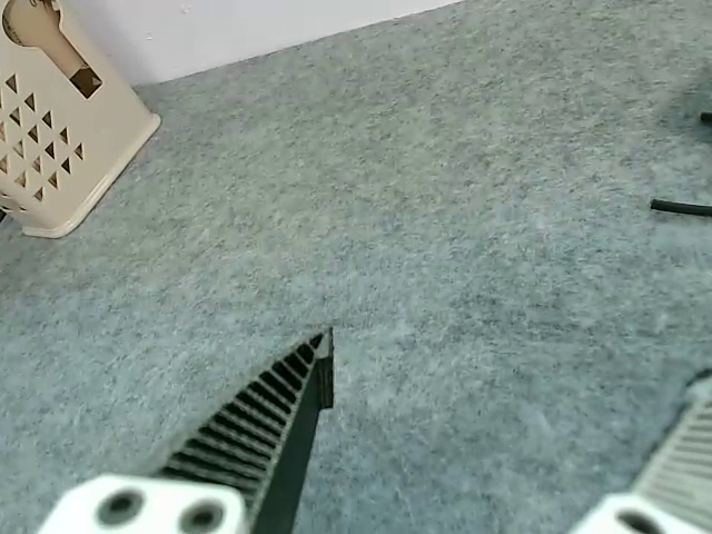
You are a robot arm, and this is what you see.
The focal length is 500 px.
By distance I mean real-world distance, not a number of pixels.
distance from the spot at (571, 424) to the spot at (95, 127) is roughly 38.7 cm
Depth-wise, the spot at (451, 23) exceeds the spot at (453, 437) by 18.5 cm.
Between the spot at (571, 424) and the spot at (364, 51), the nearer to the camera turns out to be the spot at (571, 424).
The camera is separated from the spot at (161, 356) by 26.1 cm.
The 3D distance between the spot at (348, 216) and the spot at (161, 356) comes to 12.3 cm.
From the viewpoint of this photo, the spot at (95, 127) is 39.0 cm away.
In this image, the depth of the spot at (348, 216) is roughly 27.6 cm.
